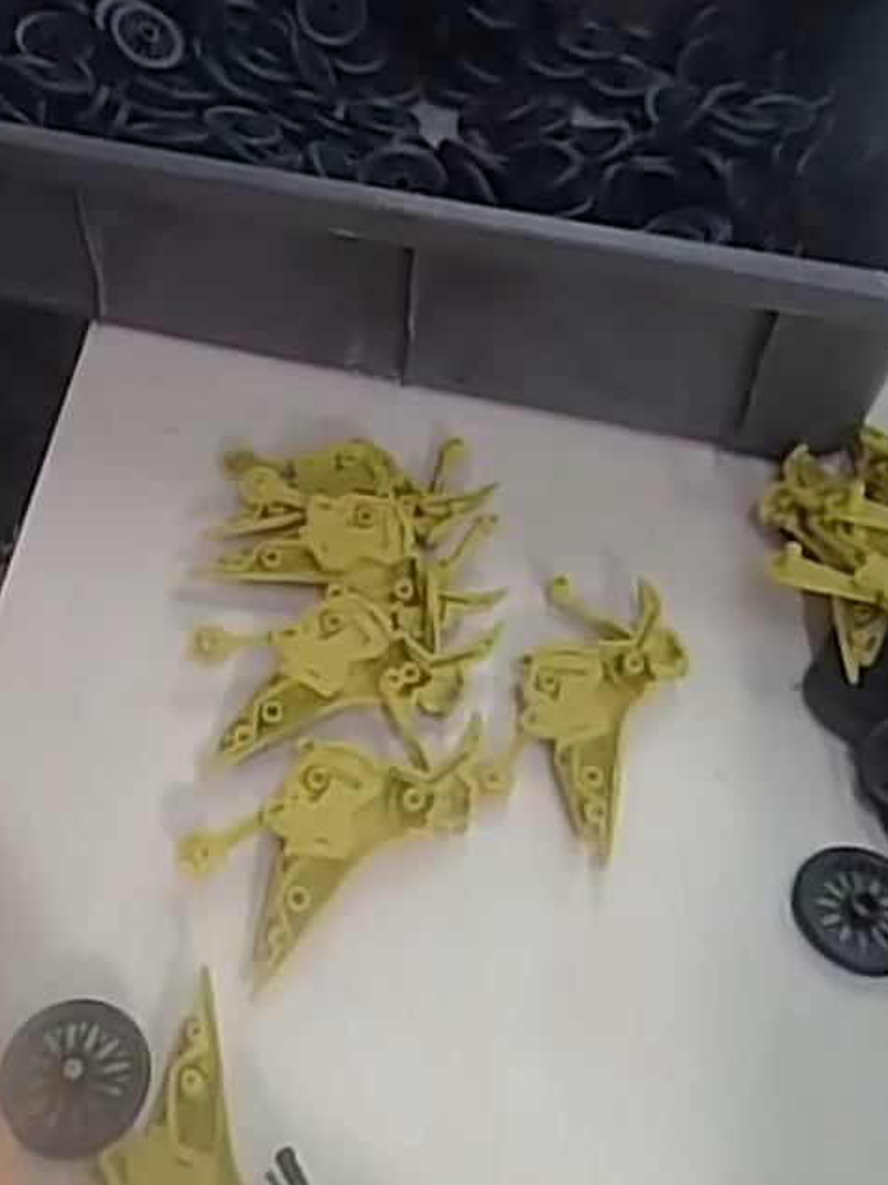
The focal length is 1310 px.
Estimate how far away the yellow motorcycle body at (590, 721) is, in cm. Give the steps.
Edges: (655, 589), (564, 812)
Actual size ~ 7.8 cm
Size in pixels = sqrt((655 - 564)**2 + (812 - 589)**2) = 241 px
Distance from the camera = focal length * actual size / size in pixels = 1310 * 7.8 / 241 = 42.4 cm
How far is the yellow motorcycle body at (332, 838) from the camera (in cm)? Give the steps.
Edges: (251, 963), (511, 757)
Actual size ~ 10.0 cm
Size in pixels = sqrt((511 - 251)**2 + (963 - 757)**2) = 332 px
Distance from the camera = focal length * actual size / size in pixels = 1310 * 10.0 / 332 = 39.5 cm
